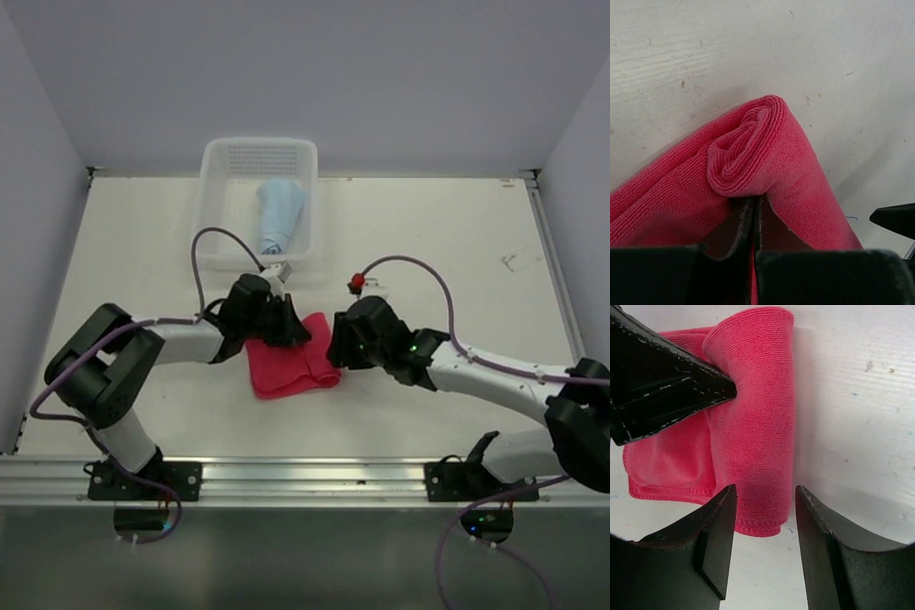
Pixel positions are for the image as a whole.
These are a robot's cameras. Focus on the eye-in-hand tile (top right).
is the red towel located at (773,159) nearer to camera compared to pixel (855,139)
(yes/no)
yes

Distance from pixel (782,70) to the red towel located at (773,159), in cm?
Somewhere around 8.7 centimetres.

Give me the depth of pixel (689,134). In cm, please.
About 14.4 centimetres from the camera.

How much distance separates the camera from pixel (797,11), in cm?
It's 18.5 centimetres away.

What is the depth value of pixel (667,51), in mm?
Pixel (667,51) sits about 133 millimetres away.

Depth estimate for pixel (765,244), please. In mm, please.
Its depth is about 75 millimetres.

